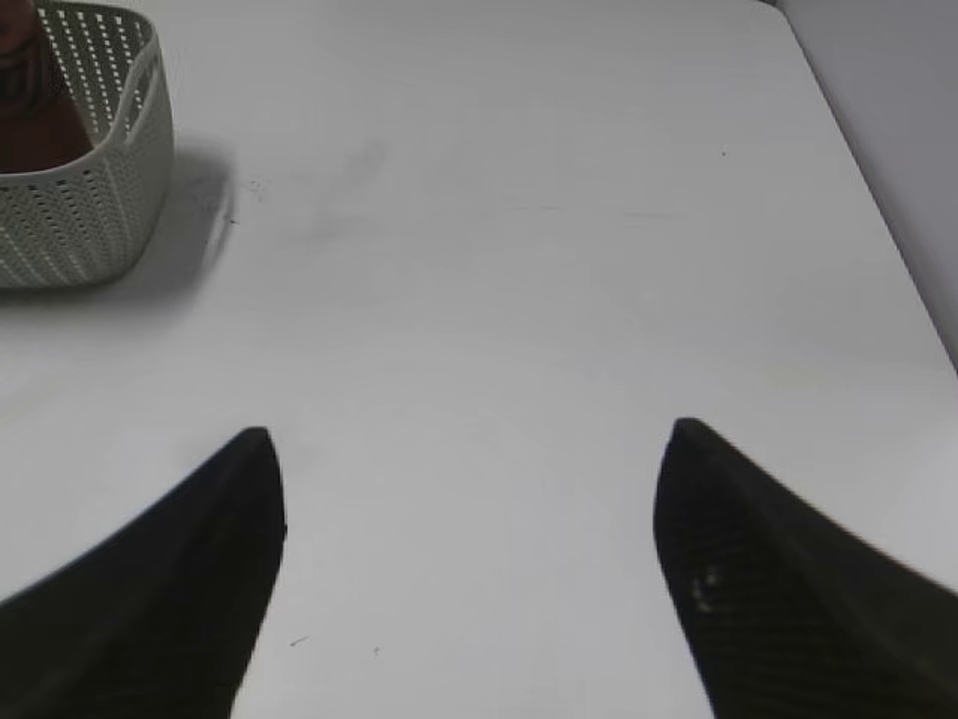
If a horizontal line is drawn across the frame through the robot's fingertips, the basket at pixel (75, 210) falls above it.
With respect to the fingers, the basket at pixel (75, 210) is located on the left.
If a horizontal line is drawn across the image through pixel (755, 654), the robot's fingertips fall above it.
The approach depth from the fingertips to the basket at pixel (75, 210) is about 24.1 centimeters.
